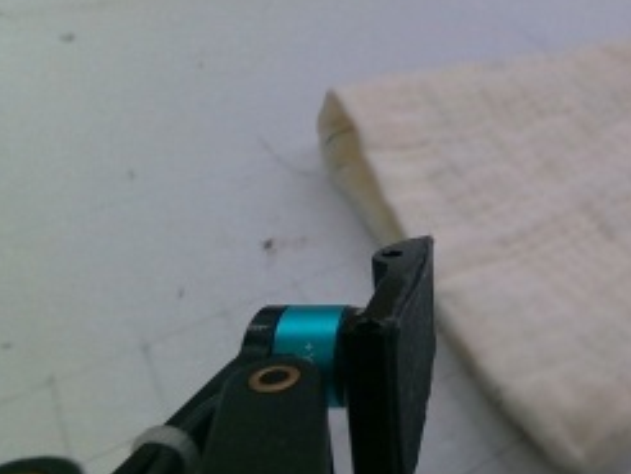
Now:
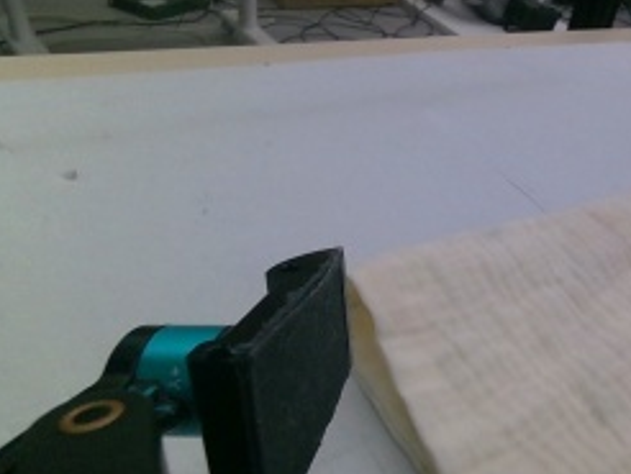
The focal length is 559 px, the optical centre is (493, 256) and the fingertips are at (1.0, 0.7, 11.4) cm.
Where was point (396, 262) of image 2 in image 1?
[387, 84]
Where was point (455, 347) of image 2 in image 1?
[449, 164]
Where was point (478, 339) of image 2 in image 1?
[475, 159]
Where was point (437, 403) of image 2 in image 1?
[427, 211]
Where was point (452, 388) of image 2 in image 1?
[445, 200]
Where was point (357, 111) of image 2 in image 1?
out of view
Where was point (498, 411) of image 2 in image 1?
[495, 223]
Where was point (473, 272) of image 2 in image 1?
[471, 98]
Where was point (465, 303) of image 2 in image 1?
[462, 126]
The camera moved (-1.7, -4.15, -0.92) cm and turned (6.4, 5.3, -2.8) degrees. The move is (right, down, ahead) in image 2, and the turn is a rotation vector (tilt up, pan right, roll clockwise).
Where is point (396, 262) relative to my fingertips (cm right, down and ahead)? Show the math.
In image 1: (387, 84)
Lens distortion: small
Without the rotation = (387, 84) rotated by (-6.4, -5.3, 2.8) degrees = (343, 141)
Disparity in y = 141 − 262 = -121 px
Pixels from centre = 141 − 256 = -115 px
Depth = (focal length × move down − pixels from centre × move ahead) / disparity = (559 × (-4.15) − (-115) × (-0.92)) / (-121) = (-2319.85 − 105.8) / (-121) = -2425.65 / (-121) = 20.0 cm
Right of the camera = (x − centre x) × depth / focal length = (396 − 493) × 20.0 / 559 = -3.5 cm
Down from the camera = (y − centre y) × depth / focal length = (262 − 256) × 20.0 / 559 = 0.2 cm
From the fingertips = (right, down, depth) − fingertips = (-3.5, 0.2, 20.0) − (1.0, 0.7, 11.4) = (-4.5, -0.5, 8.6) cm
Between the fingers? no
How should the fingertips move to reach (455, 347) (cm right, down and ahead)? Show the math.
In image 1: (449, 164)
Lens distortion: small
Without the rotation = (449, 164) rotated by (-6.4, -5.3, 2.8) degrees = (400, 223)
Disparity in y = 223 − 347 = -124 px
Pixels from centre = 223 − 256 = -33 px
Depth = (focal length × move down − pixels from centre × move ahead) / disparity = (559 × (-4.15) − (-33) × (-0.92)) / (-124) = (-2319.85 − 30.36) / (-124) = -2350.21 / (-124) = 19.0 cm
Right of the camera = (x − centre x) × depth / focal length = (455 − 493) × 19.0 / 559 = -1.3 cm
Down from the camera = (y − centre y) × depth / focal length = (347 − 256) × 19.0 / 559 = 3.1 cm
From the fingertips = (right, down, depth) − fingertips = (-1.3, 3.1, 19.0) − (1.0, 0.7, 11.4) = (-2.3, 2.4, 7.6) cm
Between the fingers? no
